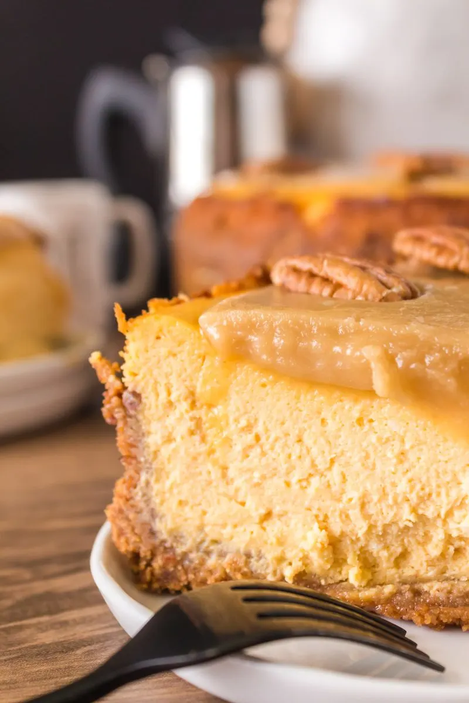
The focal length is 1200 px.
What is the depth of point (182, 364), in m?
0.26
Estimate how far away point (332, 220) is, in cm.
38.9
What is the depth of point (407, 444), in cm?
25.1
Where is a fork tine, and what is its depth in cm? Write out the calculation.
Location: (353, 636)
Opposite edges: (261, 618), (444, 667)
Apparent span = √((444 − 261)² + (667 − 618)²) = 189 px
Real span ≈ 3.6 cm
Distance from the camera = focal length × real span ÷ apparent span = 1200 × 3.6 ÷ 189 = 22.9 cm
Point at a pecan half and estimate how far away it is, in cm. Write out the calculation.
Location: (342, 277)
Opposite edges: (272, 269), (417, 289)
Apparent span = √((417 − 272)² + (289 − 269)²) = 146 px
Real span ≈ 3.2 cm
Distance from the camera = focal length × real span ÷ apparent span = 1200 × 3.2 ÷ 146 = 26.3 cm
